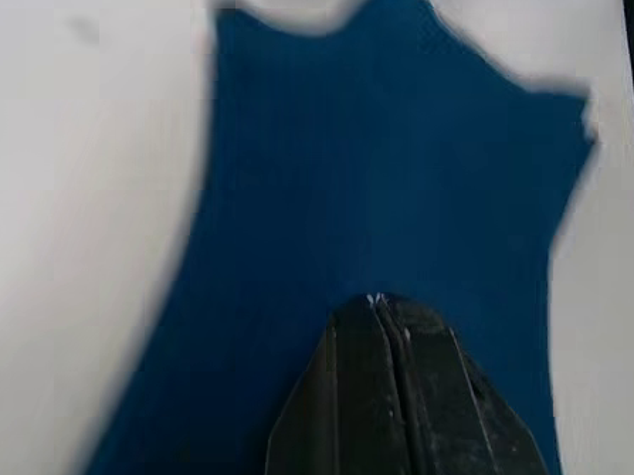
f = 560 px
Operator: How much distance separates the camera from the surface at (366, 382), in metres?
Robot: ~0.06 metres.
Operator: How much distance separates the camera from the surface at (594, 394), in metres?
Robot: ~0.12 metres.
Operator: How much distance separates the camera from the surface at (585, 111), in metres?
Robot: ~0.17 metres.
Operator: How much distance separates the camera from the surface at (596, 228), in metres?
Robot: ~0.14 metres.
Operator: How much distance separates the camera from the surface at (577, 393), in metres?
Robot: ~0.12 metres.
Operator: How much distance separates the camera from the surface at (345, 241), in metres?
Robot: ~0.11 metres.
